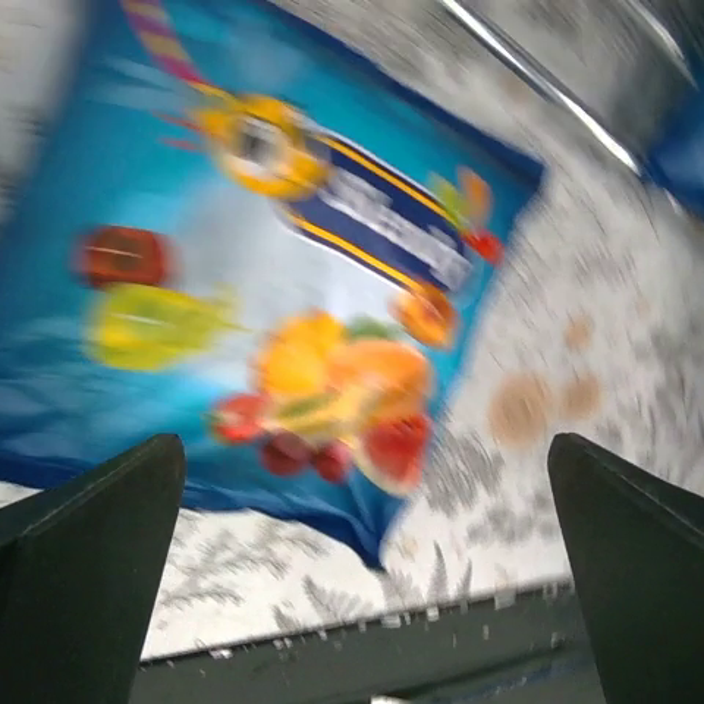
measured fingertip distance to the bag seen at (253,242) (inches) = 3.6
